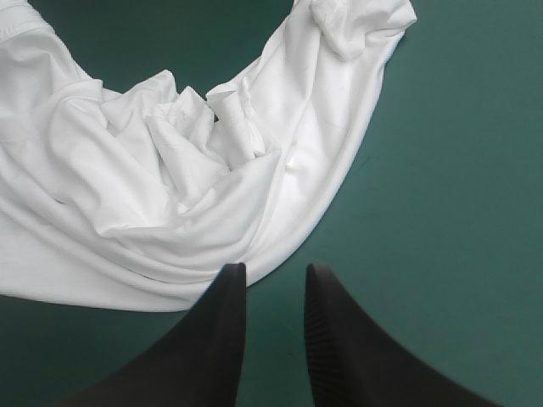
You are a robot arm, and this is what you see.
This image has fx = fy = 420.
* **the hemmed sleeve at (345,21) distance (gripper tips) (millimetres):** 297
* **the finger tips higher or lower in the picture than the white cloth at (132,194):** lower
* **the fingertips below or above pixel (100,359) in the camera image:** above
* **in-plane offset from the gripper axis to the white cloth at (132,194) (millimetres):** 116 to the left / 58 down
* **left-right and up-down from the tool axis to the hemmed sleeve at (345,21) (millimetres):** 61 to the right / 76 up
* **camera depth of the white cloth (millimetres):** 348
